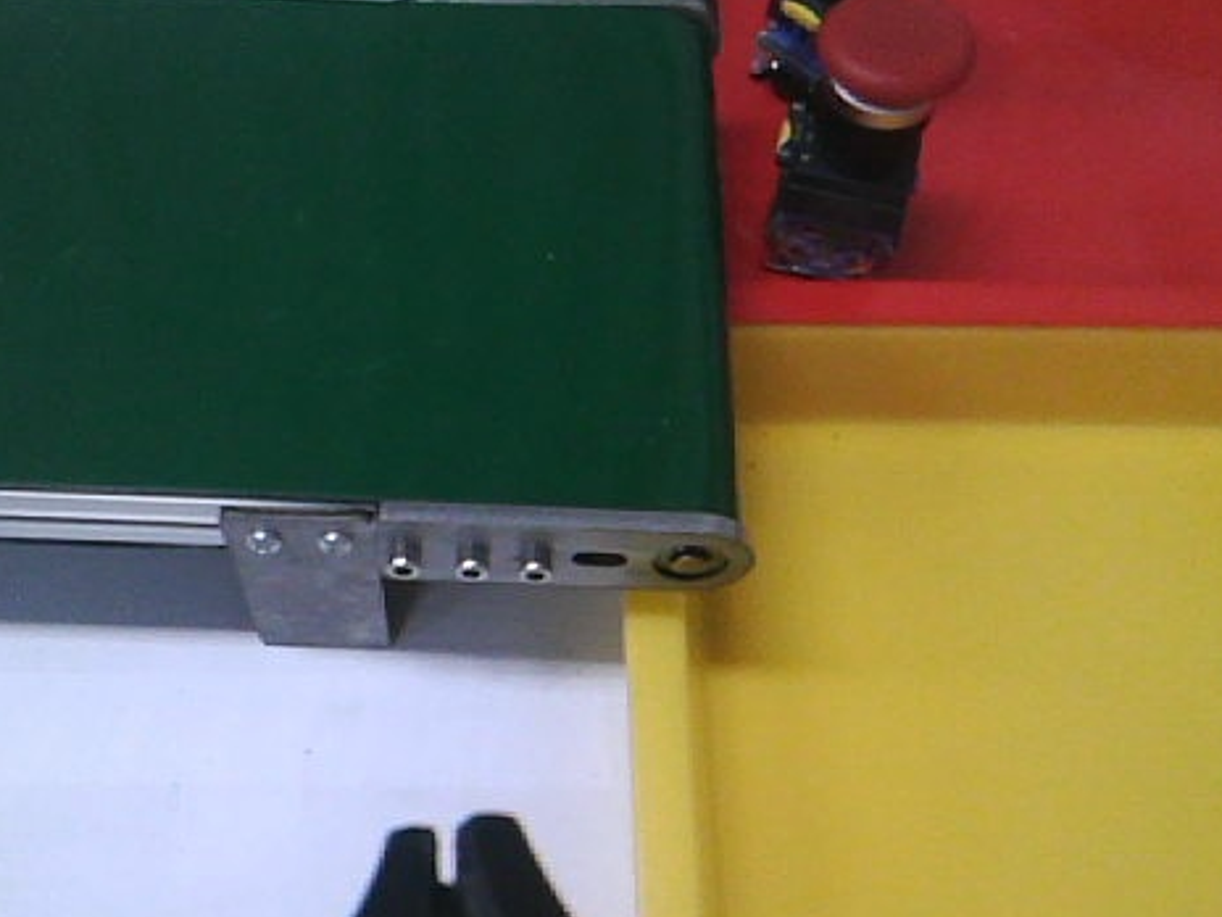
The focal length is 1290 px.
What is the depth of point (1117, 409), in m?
0.358
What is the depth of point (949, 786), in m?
0.317
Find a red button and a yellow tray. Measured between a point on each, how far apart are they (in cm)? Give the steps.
Red button: pixel (899, 48), depth ≈ 32.1 cm
Yellow tray: pixel (967, 757), depth ≈ 32.1 cm
Gap in the image plane ≈ 17.6 cm
Depth gap = 32.1 - 32.1 = 0.0 cm
Straight-line distance = sqrt(gap in the image plane^2 + depth gap^2) = sqrt(17.6^2 + 0.0^2) = 17.6 cm
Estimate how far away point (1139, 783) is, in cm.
31.6
